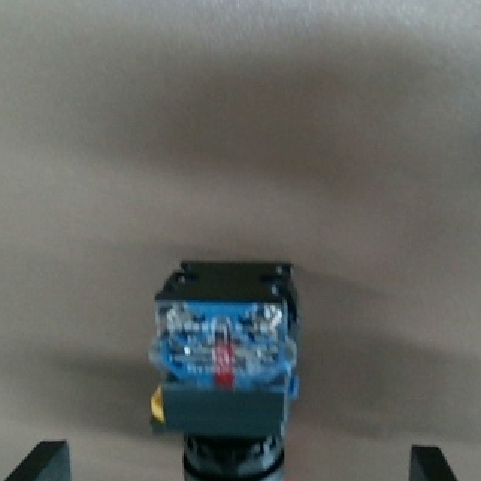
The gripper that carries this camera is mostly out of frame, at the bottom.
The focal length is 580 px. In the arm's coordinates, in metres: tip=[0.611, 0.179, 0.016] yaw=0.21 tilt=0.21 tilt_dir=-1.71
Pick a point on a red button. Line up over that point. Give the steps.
Red button: pixel (226, 408)
Where the gripper would land: (245, 457)
Error right in the image ≈ -0.002 m
Error up in the image ≈ 0.022 m
Image right, in the arm's axes = (cos(yaw), sin(yaw)) = (cos(0.21), sin(0.21)) = (0.978, 0.208)
Image up, in the arm's axes = (-sin(yaw), cos(yaw)) = (-0.208, 0.978)
Move = error right × image right + error up × image up = -0.002 × (0.978, 0.208) + 0.022 × (-0.208, 0.978) = (-0.007, 0.021) m
New position = tip + move = (0.611, 0.179) + (-0.007, 0.021) = (0.604, 0.200) m
Length of the move = √((-0.007)² + 0.021²) = 0.022 m
Lined up before moving (within 0.02 m)? 0.022 ≥ 0.02, so no
